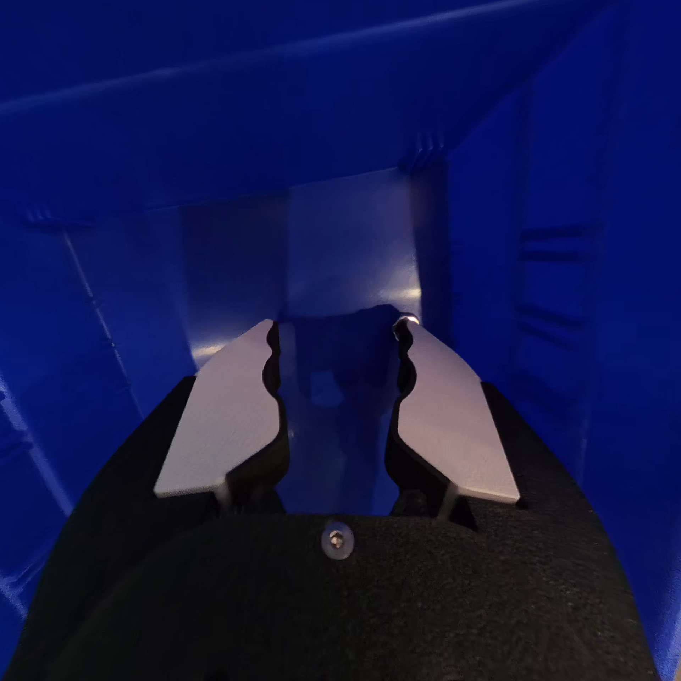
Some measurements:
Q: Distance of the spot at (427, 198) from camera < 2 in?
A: No
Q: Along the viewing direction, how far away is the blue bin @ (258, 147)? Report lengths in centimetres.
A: 9.2 cm
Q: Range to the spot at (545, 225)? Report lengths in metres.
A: 0.078 m
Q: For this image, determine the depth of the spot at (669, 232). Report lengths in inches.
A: 2.0 in
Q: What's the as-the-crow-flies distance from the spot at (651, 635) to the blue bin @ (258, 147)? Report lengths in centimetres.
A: 17.1 cm
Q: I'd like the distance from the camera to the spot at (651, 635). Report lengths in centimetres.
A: 7.0 cm
